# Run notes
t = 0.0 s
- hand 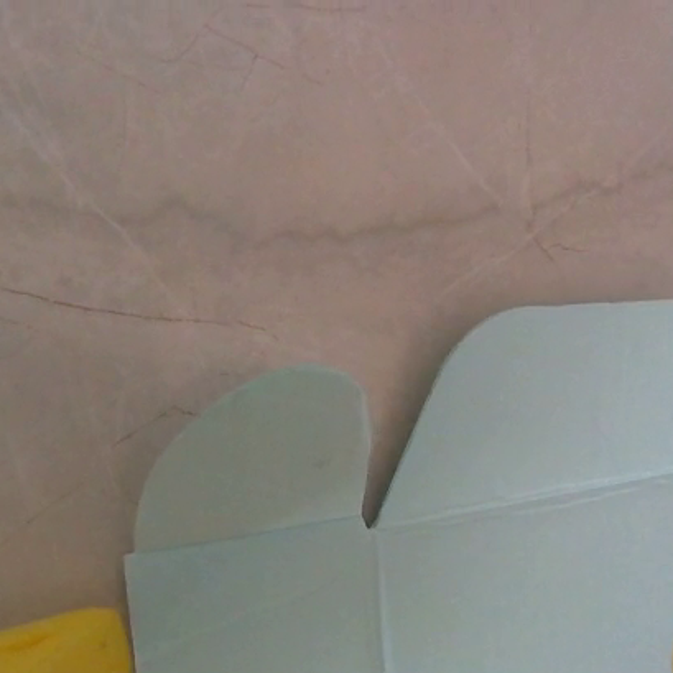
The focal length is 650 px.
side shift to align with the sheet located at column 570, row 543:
Right 37 millimetres.
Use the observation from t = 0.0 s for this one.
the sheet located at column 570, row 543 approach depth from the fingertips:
43 millimetres.
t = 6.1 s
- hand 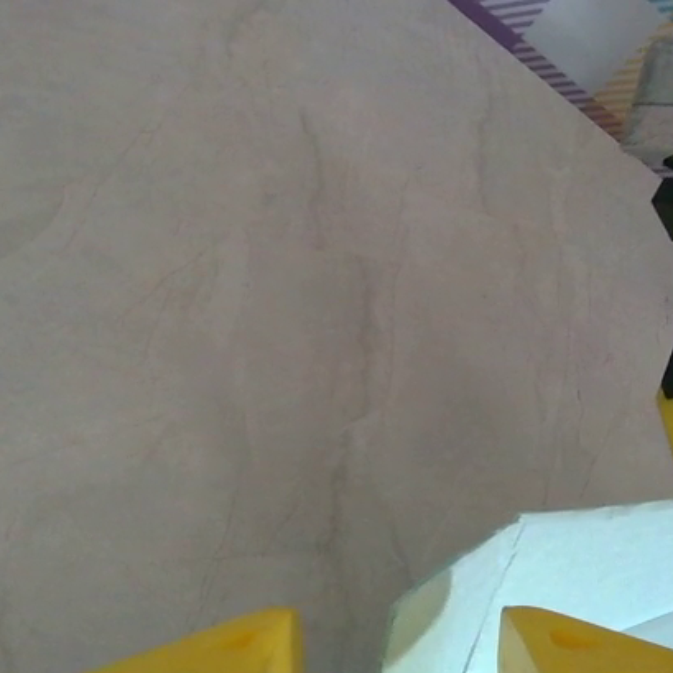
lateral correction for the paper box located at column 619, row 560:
Right.
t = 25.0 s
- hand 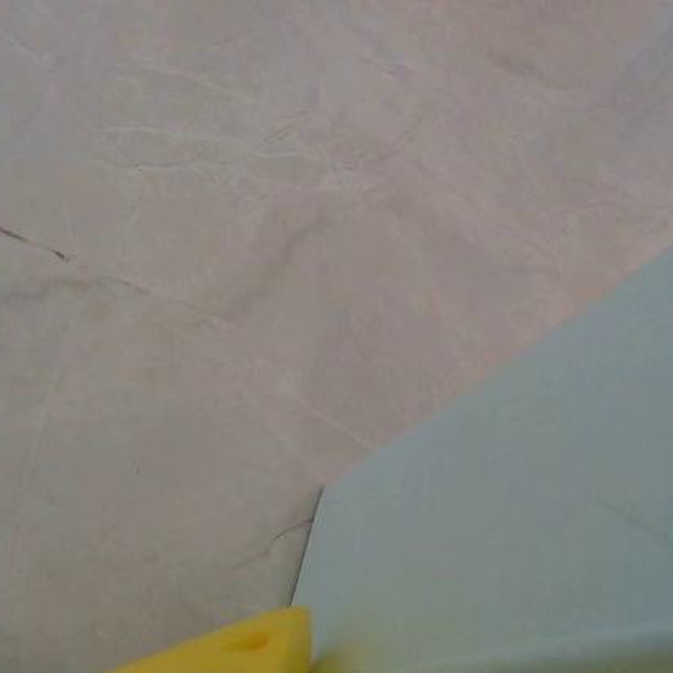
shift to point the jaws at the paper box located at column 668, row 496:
Right 22 millimetres and up 41 millimetres.
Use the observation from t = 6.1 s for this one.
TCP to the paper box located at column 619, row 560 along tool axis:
51 millimetres.
